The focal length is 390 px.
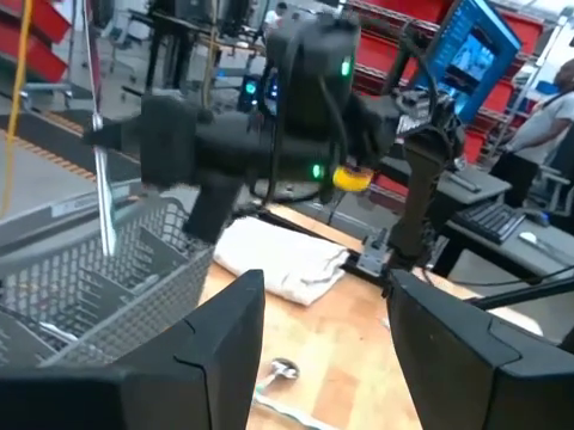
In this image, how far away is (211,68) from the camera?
4613 mm

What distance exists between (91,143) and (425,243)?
0.62 meters

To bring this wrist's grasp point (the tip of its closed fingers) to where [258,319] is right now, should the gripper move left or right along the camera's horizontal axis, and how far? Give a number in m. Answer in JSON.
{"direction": "left", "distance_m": 0.019}

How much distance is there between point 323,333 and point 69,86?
147.04 inches

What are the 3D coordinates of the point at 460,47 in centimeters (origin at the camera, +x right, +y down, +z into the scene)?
(55.6, -53.7, 122.1)

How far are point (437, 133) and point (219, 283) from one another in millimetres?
421

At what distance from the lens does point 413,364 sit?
0.302 ft

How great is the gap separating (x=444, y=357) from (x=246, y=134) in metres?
0.26

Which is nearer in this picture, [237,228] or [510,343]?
[510,343]

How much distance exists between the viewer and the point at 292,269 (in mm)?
707

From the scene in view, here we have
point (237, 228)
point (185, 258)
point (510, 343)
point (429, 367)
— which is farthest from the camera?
point (237, 228)

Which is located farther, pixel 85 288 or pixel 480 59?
pixel 480 59

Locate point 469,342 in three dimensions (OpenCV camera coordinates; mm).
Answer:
(32, 22, 67)

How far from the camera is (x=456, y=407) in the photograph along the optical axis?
2.85 inches

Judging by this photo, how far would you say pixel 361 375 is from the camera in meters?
0.57

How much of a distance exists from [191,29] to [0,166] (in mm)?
2486

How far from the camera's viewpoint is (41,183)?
90.63 inches

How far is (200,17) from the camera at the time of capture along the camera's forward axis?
4.11m

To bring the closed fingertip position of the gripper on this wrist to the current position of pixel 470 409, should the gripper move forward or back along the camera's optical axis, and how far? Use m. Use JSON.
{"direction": "back", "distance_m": 0.041}

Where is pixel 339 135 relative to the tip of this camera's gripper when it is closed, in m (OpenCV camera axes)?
(0.028, -0.083, 0.199)

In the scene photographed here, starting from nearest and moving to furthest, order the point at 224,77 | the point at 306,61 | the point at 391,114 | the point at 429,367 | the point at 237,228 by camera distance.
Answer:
the point at 429,367, the point at 306,61, the point at 391,114, the point at 237,228, the point at 224,77

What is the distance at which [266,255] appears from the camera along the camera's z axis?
71.6 cm

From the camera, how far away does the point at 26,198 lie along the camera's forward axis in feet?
6.94

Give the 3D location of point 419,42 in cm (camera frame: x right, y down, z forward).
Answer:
(43.5, -56.8, 126.1)

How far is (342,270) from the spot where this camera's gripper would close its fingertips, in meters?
0.71

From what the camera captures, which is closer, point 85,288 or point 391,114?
point 391,114

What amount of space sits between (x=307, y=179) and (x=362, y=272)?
54.0 cm
